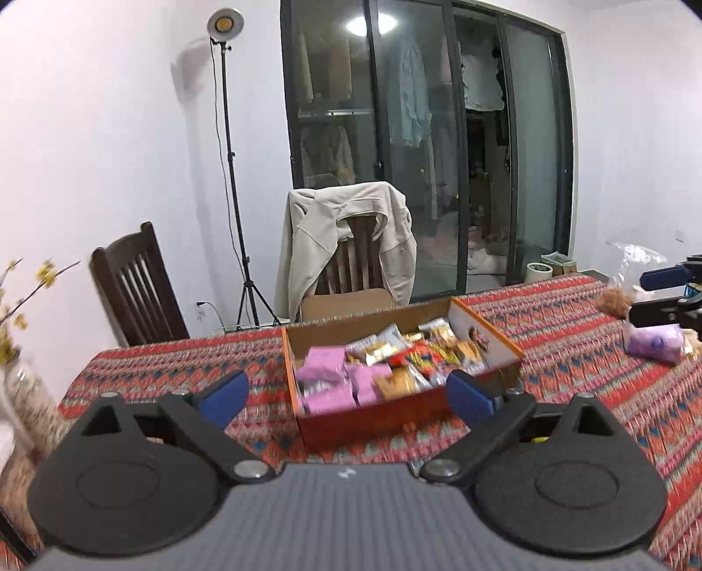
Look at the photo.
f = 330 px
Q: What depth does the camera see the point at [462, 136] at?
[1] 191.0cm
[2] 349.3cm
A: 1
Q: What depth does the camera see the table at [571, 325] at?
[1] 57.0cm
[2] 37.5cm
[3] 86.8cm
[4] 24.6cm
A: 1
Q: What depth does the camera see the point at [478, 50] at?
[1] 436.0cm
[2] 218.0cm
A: 2
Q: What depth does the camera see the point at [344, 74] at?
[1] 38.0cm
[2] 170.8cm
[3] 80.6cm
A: 2
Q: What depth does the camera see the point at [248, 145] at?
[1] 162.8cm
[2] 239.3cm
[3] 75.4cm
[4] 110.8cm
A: 1
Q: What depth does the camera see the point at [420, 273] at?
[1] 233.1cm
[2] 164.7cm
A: 1
